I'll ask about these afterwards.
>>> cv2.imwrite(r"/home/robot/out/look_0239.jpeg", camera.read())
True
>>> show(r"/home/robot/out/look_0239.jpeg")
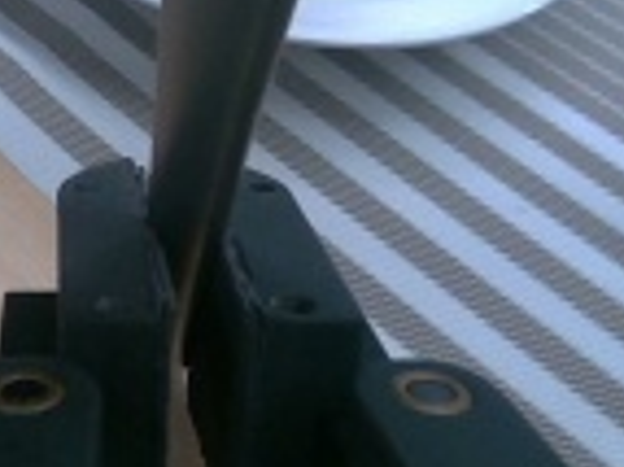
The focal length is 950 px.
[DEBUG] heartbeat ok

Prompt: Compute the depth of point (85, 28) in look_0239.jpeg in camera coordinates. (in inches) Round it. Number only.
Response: 11

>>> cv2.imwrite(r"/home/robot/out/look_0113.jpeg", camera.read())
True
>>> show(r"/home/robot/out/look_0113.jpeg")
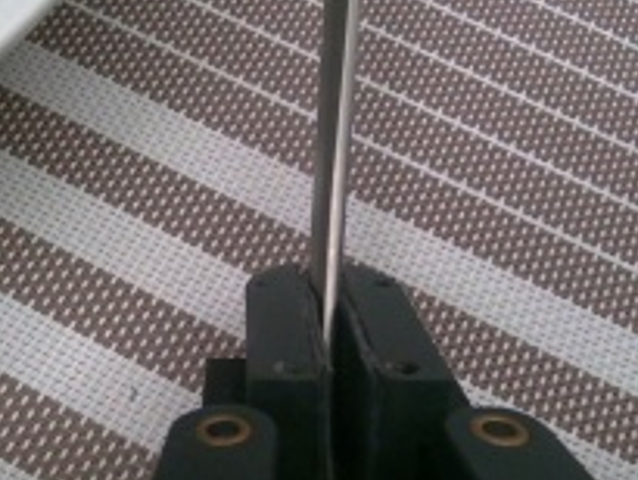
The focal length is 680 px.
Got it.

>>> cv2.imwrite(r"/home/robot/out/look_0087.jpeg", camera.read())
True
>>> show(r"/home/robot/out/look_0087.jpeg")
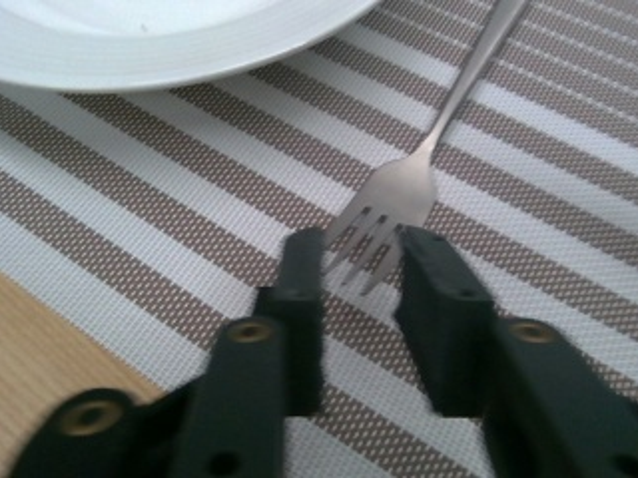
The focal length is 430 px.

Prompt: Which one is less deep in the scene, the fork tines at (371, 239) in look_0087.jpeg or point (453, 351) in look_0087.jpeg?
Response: point (453, 351) in look_0087.jpeg

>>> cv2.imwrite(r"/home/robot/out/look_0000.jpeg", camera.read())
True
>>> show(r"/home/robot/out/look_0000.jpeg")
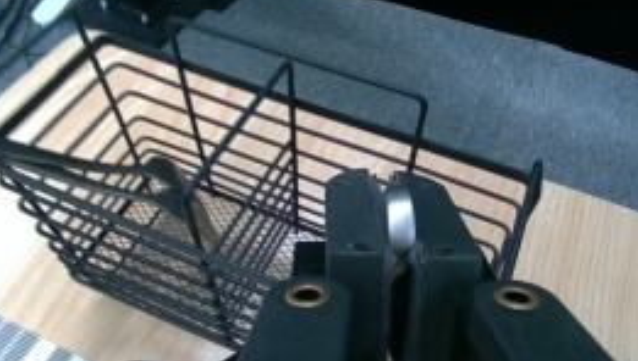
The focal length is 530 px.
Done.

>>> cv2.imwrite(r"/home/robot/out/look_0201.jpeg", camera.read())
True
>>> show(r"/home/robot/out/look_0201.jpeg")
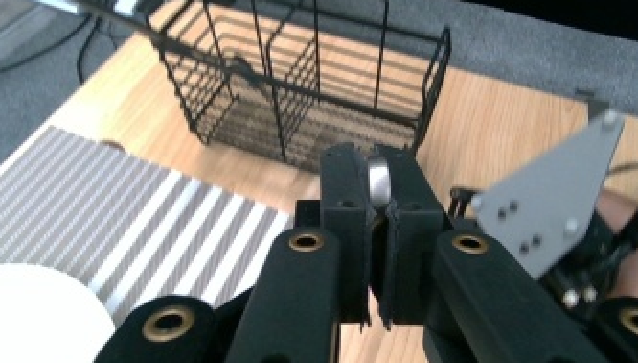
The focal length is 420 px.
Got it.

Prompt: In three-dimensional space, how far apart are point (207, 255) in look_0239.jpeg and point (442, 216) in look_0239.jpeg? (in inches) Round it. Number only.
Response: 8

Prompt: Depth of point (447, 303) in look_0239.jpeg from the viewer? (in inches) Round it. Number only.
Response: 10

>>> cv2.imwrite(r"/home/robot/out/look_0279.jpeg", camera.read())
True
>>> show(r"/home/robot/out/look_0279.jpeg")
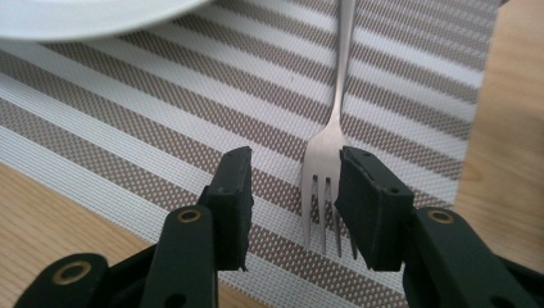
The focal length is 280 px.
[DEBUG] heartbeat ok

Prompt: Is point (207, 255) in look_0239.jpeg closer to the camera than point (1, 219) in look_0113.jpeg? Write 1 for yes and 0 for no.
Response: 1

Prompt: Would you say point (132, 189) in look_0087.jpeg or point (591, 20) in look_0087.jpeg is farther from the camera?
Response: point (591, 20) in look_0087.jpeg

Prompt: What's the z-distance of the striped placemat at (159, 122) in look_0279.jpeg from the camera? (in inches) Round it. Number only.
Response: 5

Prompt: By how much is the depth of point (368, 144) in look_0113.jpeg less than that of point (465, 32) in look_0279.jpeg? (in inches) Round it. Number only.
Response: 1

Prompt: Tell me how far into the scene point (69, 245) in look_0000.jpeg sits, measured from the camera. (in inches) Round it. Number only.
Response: 11

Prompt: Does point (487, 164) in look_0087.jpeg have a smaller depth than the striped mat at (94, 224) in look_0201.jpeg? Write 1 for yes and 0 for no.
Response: 1

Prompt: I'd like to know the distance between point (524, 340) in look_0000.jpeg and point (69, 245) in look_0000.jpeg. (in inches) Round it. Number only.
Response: 10

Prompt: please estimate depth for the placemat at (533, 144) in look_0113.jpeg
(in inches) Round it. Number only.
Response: 5

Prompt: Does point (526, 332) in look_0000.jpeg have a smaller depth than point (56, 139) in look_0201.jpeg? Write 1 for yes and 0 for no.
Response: 1

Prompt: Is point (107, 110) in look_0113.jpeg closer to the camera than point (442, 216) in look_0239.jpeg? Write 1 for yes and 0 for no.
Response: 1

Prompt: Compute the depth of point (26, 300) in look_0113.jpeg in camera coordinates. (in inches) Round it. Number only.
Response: 4

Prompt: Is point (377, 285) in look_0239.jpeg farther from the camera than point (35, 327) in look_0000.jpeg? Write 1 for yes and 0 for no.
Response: 0

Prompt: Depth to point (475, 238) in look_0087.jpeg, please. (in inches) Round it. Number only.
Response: 5

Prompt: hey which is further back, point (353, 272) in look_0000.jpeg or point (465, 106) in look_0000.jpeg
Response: point (465, 106) in look_0000.jpeg

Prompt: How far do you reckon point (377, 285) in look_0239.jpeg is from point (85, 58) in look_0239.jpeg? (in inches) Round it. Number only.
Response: 4

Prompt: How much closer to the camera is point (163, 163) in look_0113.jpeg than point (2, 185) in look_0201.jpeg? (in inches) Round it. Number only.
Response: 11

